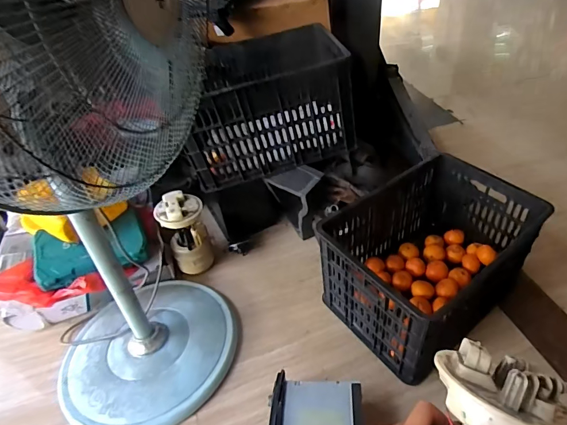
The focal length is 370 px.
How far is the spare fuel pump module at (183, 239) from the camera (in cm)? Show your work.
Opposite edges: (169, 192), (206, 271)
Physical span ≈ 25.0 cm
Apparent span = √((206 - 169)² + (271 - 192)²) = 87 px
Distance = focal length · physical span / apparent span = 370 · 25.0 / 87 = 106.3 cm
